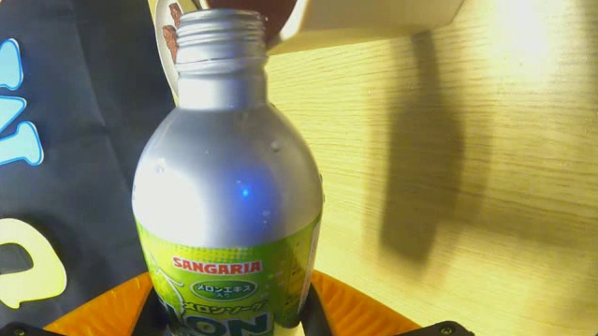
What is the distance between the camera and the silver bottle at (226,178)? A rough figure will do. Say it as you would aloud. Seventy-seven millimetres
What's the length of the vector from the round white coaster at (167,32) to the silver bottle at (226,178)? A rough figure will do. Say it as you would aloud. Four hundred ninety-one millimetres
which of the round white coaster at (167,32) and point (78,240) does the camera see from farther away Point (78,240)
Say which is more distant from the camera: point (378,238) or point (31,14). Point (31,14)
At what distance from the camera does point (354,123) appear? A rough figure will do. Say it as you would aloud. Two hundred twenty-three millimetres
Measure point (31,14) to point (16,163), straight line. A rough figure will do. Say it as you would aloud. Four hundred twenty-seven millimetres
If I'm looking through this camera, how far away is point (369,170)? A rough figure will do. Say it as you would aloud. Two hundred thirty millimetres
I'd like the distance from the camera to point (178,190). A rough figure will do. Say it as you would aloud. Seventy-six millimetres
